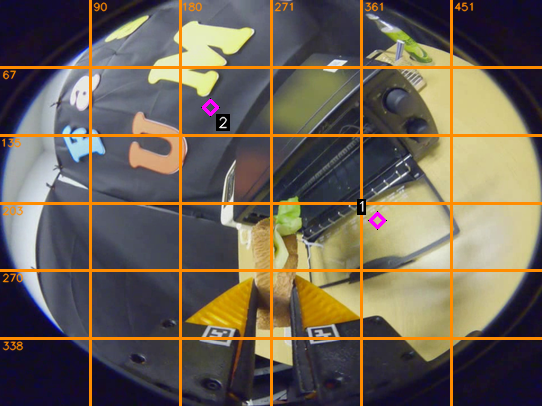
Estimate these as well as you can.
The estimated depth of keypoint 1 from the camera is 272 mm.
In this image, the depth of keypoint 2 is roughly 522 mm.
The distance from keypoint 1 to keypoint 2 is 621 mm.
